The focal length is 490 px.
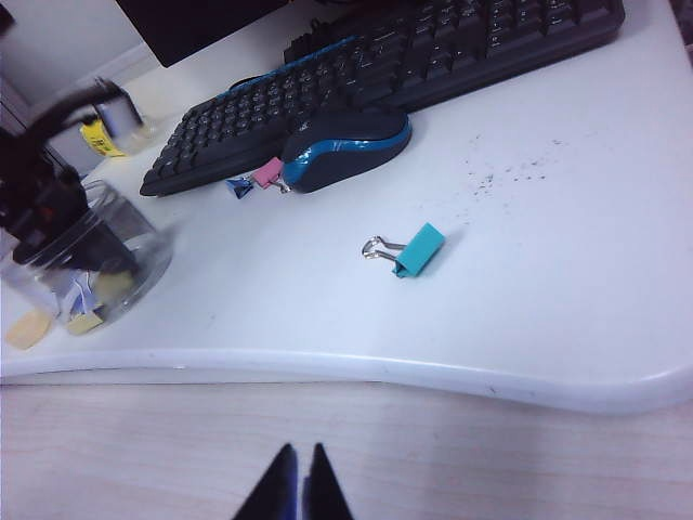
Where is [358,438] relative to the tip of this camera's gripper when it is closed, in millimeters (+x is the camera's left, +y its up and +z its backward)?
(-12, -52, -148)

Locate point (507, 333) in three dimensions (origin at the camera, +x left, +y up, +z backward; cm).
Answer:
(-5.9, -2.9, -18.9)

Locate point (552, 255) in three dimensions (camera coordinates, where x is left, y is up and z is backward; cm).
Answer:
(-8.3, 0.1, -20.6)

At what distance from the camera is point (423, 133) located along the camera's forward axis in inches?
13.29

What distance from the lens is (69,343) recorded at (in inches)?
14.33

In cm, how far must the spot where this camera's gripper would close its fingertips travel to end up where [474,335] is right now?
11.5

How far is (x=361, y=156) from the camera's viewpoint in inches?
12.87

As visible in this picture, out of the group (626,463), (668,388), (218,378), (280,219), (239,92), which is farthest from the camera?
(239,92)

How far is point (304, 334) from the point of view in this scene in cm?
24.5

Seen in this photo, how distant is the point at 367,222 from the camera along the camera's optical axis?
29.1 cm

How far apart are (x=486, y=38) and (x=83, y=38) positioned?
65.4 centimetres

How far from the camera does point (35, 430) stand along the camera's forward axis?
16.21 inches

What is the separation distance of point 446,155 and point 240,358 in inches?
6.68

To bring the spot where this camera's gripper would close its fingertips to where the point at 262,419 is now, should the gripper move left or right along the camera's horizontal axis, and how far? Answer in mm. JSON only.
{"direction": "left", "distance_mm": 45}

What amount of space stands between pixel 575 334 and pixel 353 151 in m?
0.195

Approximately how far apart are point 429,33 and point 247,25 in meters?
0.224

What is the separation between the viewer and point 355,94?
38.6 cm

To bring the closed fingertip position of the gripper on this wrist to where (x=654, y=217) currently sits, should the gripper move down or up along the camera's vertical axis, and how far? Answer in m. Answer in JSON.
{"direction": "up", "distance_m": 0.053}

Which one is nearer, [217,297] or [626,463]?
[626,463]

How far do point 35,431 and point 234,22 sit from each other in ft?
1.412

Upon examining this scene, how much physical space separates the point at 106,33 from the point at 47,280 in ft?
1.757

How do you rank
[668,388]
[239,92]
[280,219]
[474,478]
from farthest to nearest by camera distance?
[239,92] → [280,219] → [474,478] → [668,388]

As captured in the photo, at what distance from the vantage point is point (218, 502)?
26.9 centimetres

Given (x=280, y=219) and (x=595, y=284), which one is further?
(x=280, y=219)

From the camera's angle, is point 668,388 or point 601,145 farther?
point 601,145

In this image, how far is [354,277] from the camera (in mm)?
259

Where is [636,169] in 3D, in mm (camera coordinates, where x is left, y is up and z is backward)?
(-125, 39, -218)
